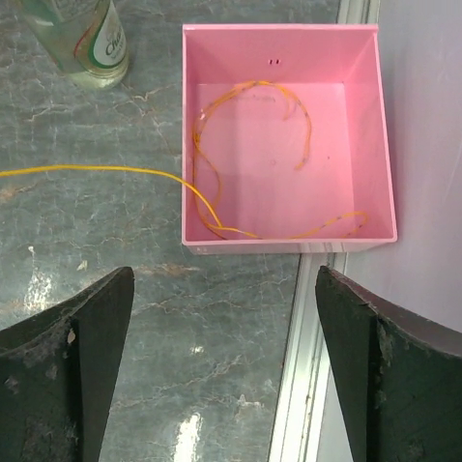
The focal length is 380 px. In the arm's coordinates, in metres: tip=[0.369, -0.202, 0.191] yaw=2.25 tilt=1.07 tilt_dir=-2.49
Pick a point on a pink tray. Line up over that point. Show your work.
Pink tray: pixel (328, 63)
Where the gripper would land: (216, 293)
Gap right in the picture ≈ 0.098 m
Gap up in the picture ≈ 0.195 m
Picture right, in the arm's axes = (cos(yaw), sin(yaw)) = (cos(2.25), sin(2.25)) = (-0.628, 0.778)
Picture up, in the arm's axes = (-sin(yaw), cos(yaw)) = (-0.778, -0.628)
Move = gap right × picture right + gap up × picture up = 0.098 × (-0.628, 0.778) + 0.195 × (-0.778, -0.628) = (-0.213, -0.046) m
New position = tip + move = (0.369, -0.202) + (-0.213, -0.046) = (0.156, -0.248) m
Distance to move = √((-0.213)² + (-0.046)²) = 0.218 m
Already lined up (within 0.02 m)? 0.218 ≥ 0.02, so no
